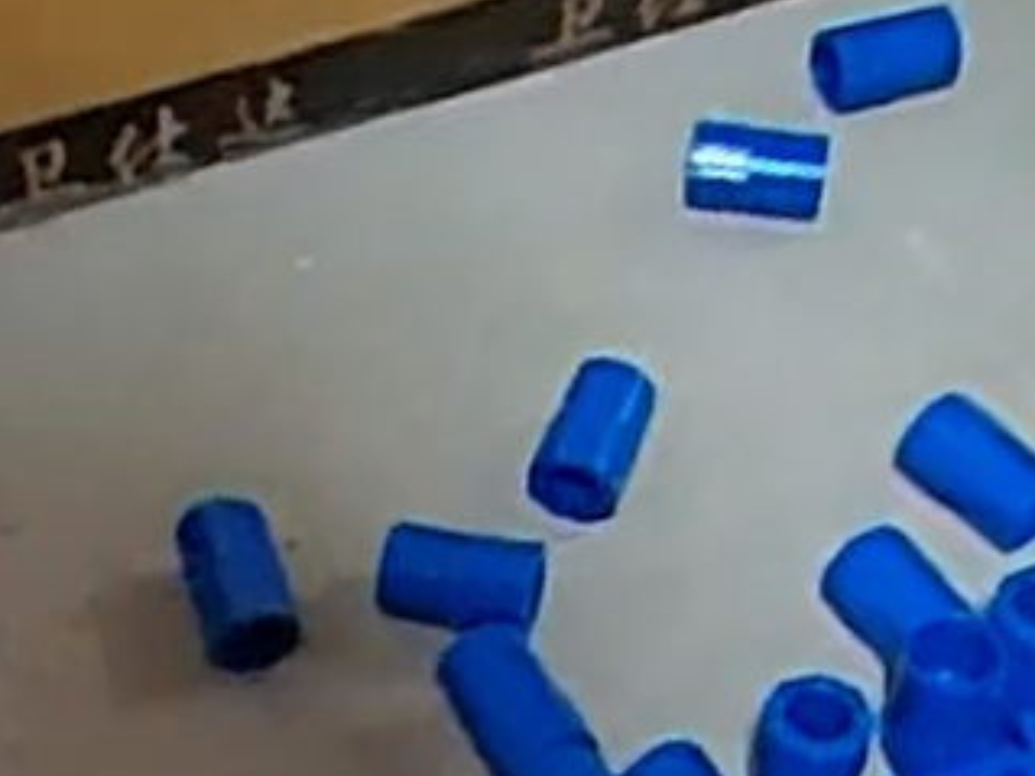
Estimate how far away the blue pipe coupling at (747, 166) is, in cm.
69.6
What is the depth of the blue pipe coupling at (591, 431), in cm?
64.1
